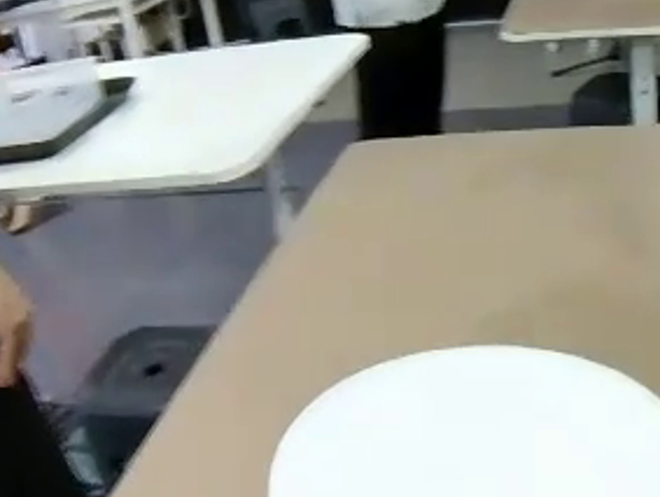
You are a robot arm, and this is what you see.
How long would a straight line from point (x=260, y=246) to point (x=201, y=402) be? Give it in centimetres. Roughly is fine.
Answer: 224 centimetres.
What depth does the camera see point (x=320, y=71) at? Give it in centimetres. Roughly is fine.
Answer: 125 centimetres.
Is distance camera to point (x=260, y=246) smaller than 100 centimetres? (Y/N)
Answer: N.
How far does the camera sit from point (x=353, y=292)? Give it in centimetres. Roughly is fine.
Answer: 67 centimetres.
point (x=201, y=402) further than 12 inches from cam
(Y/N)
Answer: Y.
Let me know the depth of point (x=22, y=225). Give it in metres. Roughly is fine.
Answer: 3.42 metres.
